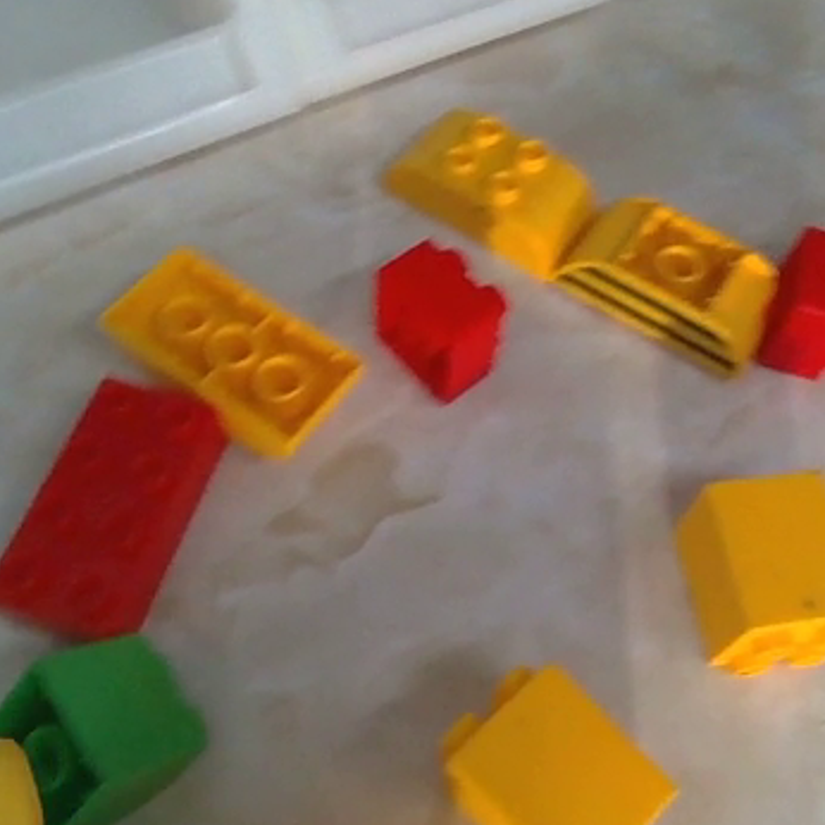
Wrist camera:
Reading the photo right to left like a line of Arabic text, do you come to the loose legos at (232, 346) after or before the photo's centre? after
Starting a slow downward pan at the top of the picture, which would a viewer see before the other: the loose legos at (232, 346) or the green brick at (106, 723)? the loose legos
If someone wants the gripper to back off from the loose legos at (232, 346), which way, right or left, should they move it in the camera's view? right
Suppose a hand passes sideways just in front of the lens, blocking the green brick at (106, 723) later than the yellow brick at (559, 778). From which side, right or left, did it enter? right
